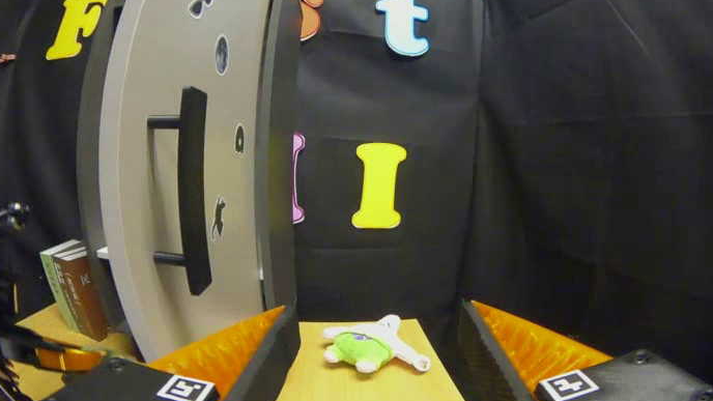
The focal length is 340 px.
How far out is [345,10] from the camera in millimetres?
884

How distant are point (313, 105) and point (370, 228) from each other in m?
0.473

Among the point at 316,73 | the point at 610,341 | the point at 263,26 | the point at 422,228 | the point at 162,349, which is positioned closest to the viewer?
the point at 162,349

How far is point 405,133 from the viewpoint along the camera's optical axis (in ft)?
3.308

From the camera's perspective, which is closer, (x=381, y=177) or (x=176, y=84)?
(x=176, y=84)

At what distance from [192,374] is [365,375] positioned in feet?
2.395

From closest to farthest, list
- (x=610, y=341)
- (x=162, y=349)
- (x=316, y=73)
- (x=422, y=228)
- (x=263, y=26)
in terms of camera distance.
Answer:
1. (x=162, y=349)
2. (x=263, y=26)
3. (x=610, y=341)
4. (x=316, y=73)
5. (x=422, y=228)

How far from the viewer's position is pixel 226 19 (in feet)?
0.888

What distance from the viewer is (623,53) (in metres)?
0.467

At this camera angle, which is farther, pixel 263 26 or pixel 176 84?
pixel 263 26

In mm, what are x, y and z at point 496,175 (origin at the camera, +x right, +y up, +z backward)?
(447, 82, -987)

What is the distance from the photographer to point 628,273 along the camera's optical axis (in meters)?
0.515

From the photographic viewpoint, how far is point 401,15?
3.006 feet

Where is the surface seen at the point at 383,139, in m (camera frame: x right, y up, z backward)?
(0.084, 0.213, -1.000)

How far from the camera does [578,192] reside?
25.99 inches

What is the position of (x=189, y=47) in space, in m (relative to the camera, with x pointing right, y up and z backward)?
(-0.131, 0.127, -0.205)

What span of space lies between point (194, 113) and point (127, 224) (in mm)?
82

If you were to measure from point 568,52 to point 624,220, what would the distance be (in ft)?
1.582

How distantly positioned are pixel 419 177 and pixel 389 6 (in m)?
0.654

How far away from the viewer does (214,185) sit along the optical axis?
306 millimetres

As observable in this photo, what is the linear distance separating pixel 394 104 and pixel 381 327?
0.732 metres

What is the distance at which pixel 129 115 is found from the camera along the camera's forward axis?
144 mm

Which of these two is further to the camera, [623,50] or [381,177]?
[381,177]
